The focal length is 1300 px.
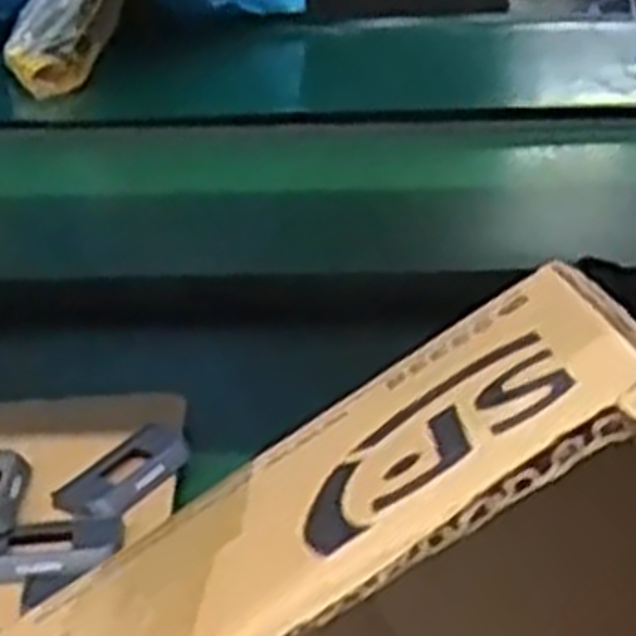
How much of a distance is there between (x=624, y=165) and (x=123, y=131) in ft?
1.56

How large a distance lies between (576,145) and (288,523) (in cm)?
95.9

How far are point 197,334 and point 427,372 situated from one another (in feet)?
2.11

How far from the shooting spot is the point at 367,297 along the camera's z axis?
86.3 cm

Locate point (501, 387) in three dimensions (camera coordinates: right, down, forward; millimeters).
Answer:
(32, 12, 223)

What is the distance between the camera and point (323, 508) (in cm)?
22.0

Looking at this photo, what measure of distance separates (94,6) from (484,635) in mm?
1074

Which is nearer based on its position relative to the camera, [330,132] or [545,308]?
[545,308]

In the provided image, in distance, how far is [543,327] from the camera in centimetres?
24.0

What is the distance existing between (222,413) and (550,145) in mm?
432

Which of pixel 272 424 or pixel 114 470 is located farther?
pixel 272 424

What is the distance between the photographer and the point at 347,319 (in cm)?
86.4

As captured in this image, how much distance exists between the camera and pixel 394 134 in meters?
1.21

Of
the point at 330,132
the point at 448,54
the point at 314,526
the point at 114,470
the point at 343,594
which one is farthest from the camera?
the point at 448,54

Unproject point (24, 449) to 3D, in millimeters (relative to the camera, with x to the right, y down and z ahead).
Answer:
(-154, 70, 691)

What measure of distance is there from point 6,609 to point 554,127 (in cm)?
72.8

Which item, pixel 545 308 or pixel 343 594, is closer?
pixel 343 594

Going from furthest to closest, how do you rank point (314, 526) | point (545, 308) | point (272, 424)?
point (272, 424) → point (545, 308) → point (314, 526)

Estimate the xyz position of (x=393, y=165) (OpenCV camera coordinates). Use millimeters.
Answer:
(70, -141, 1207)

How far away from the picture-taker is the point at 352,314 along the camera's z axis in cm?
86.3

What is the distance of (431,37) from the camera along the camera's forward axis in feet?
5.18

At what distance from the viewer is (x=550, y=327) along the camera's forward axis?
23.8cm

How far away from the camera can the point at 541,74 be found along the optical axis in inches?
59.76
